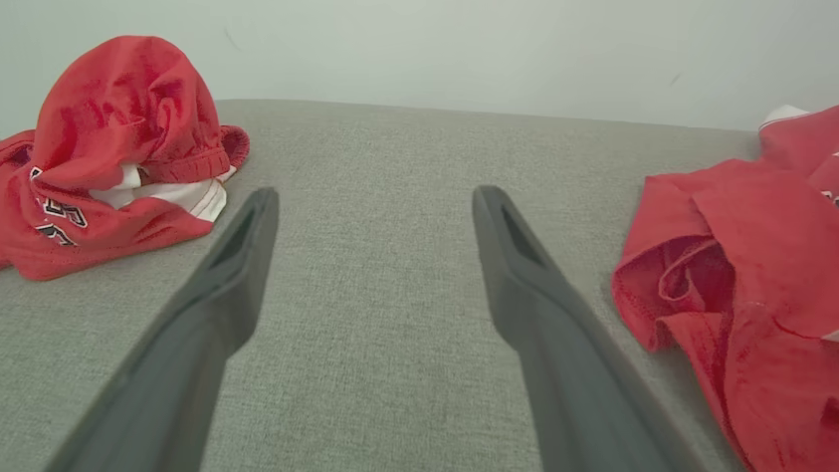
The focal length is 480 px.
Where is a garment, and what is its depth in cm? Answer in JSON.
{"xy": [97, 188], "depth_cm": 25.9}
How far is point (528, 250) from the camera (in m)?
0.09
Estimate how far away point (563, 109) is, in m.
0.65
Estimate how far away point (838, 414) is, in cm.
18.7
